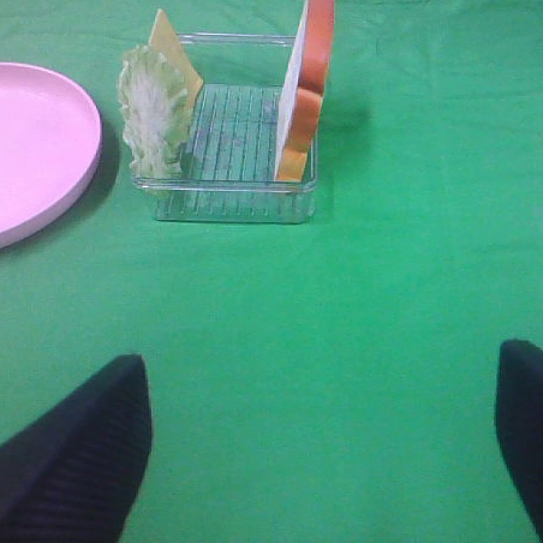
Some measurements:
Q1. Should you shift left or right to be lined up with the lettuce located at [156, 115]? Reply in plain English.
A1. Left.

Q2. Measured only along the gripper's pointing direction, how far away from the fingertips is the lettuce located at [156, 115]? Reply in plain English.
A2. It's 359 mm.

